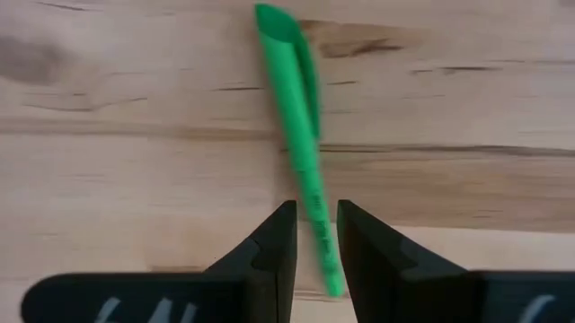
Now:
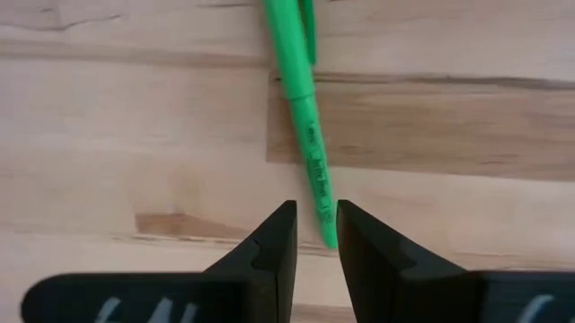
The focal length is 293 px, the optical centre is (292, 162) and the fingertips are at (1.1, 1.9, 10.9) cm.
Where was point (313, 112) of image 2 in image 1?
[317, 182]
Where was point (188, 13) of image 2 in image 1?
[205, 96]
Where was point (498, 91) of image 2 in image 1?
[484, 157]
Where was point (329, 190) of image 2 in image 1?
[332, 247]
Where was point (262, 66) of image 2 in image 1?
[270, 139]
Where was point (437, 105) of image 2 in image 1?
[431, 169]
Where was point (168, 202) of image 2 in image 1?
[178, 258]
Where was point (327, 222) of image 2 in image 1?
[330, 275]
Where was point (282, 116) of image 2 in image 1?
[288, 182]
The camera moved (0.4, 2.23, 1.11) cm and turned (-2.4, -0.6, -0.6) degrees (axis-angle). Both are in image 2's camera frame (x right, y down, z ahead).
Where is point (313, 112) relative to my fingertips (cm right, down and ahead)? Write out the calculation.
In image 1: (317, 182)
Lens distortion: small
With the camera's turn undone = (317, 182) rotated by (2.4, 0.6, 0.6) degrees = (320, 170)
Parallax in y = 170 − 112 = 58 px
Pixels from centre = 170 − 162 = 8 px
Depth = (focal length × move down − pixels from centre × move ahead) / parallax = (293 × 2.23 − 8 × 1.11) / 58 = (653.39 − 8.88) / 58 = 644.51 / 58 = 11.1 cm
Right of the camera = (x − centre x) × depth / focal length = (313 − 292) × 11.1 / 293 = 0.8 cm
Down from the camera = (y − centre y) × depth / focal length = (112 − 162) × 11.1 / 293 = -1.9 cm
From the fingertips = (right, down, depth) − fingertips = (0.8, -1.9, 11.1) − (1.1, 1.9, 10.9) = (-0.3, -3.8, 0.2) cm
Between the fingers? no
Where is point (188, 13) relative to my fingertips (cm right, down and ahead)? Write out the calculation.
In image 1: (205, 96)
Lens distortion: small
With the camera's turn undone = (205, 96) rotated by (2.4, 0.6, 0.6) degrees = (208, 82)
Parallax in y = 82 − 13 = 69 px
Pixels from centre = 82 − 162 = -80 px
Depth = (focal length × move down − pixels from centre × move ahead) / parallax = (293 × 2.23 − (-80) × 1.11) / 69 = (653.39 − (-88.8)) / 69 = 742.19 / 69 = 10.8 cm
Right of the camera = (x − centre x) × depth / focal length = (188 − 292) × 10.8 / 293 = -3.8 cm
Down from the camera = (y − centre y) × depth / focal length = (13 − 162) × 10.8 / 293 = -5.5 cm
From the fingertips = (right, down, depth) − fingertips = (-3.8, -5.5, 10.8) − (1.1, 1.9, 10.9) = (-4.9, -7.4, -0.1) cm
Between the fingers? no
